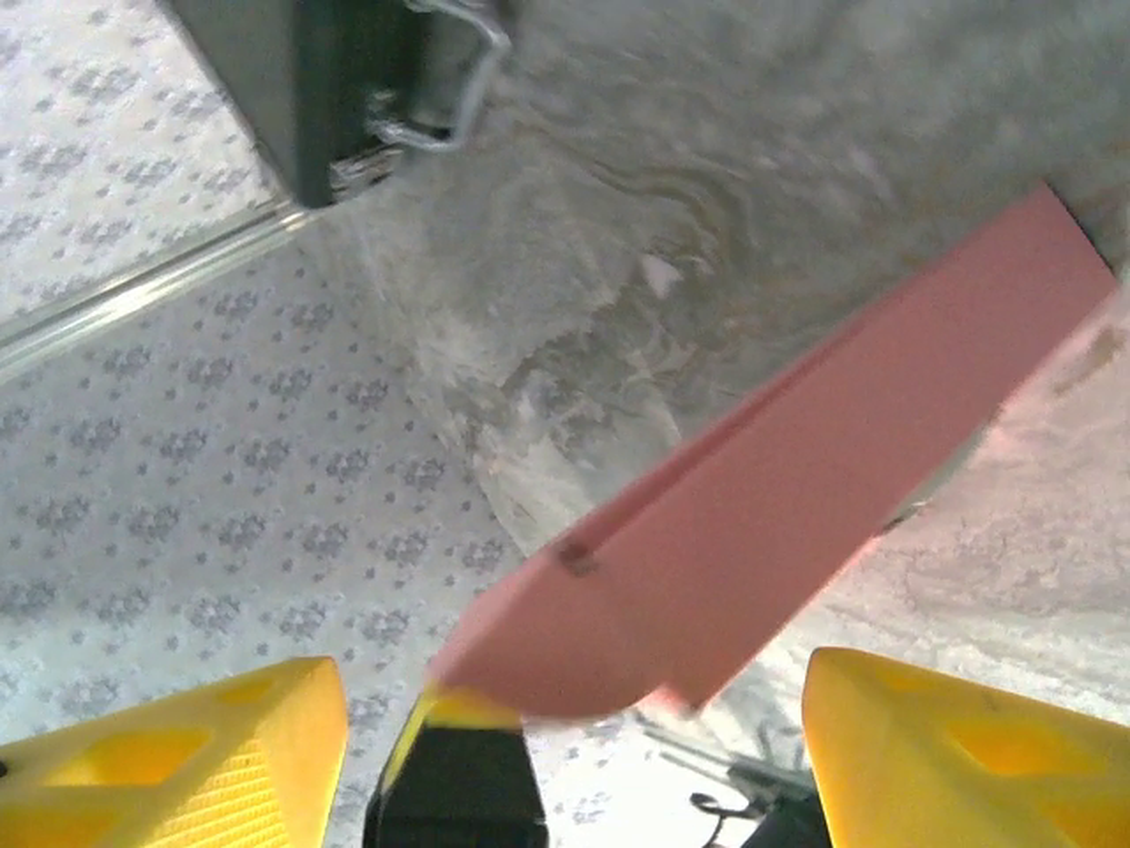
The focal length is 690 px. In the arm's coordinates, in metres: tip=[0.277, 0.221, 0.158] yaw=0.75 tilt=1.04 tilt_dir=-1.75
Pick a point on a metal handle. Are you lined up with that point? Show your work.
Metal handle: pixel (491, 57)
Where the gripper would land if lowered vertically: (670, 610)
Gap right in the image ≈ -0.210 m
Gap up in the image ≈ -0.044 m (measured parallel to the ground, though from here the point appears above the landing spot)
Image right, in the arm's axes = (cos(yaw), sin(yaw)) = (cos(0.75), sin(0.75)) = (0.732, 0.682)
Image up, in the arm's axes = (-sin(yaw), cos(yaw)) = (-0.682, 0.732)
Move = gap right × image right + gap up × image up = -0.210 × (0.732, 0.682) + (-0.044) × (-0.682, 0.732) = (-0.124, -0.175) m
Target = tip + move = (0.277, 0.221) + (-0.124, -0.175) = (0.153, 0.046) m
Length of the move = √((-0.124)² + (-0.175)²) = 0.214 m
Lined up (within 0.02 m)? 0.214 ≥ 0.02, so no
